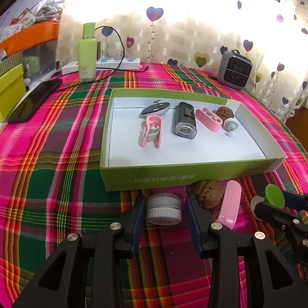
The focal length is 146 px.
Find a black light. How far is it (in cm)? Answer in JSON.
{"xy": [185, 118], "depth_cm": 18.4}
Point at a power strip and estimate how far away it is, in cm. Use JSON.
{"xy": [108, 64], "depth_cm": 33.1}
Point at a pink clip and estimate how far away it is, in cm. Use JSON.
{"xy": [229, 204], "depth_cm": 11.5}
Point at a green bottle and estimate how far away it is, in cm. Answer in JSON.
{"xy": [87, 52], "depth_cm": 22.5}
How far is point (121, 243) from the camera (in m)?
0.067
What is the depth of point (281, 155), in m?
0.171
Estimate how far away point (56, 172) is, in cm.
12.6
